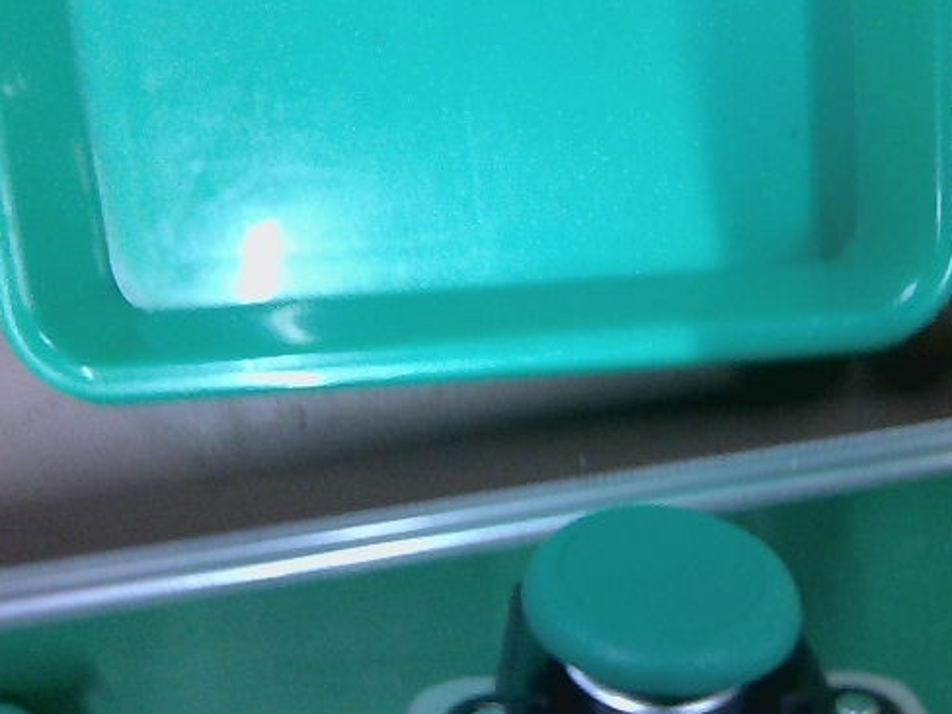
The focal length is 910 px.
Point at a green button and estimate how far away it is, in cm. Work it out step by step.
Position in the image: (662, 601)
Edge pixels: (526, 580), (799, 625)
Apparent span = sqrt((799 - 526)^2 + (625 - 580)^2) = 277 px
Physical span ≈ 3.9 cm
Distance from the camera = focal length * physical span / apparent span = 910 * 3.9 / 277 = 12.8 cm
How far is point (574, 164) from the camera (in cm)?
25.9
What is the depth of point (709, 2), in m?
0.251
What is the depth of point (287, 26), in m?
0.256
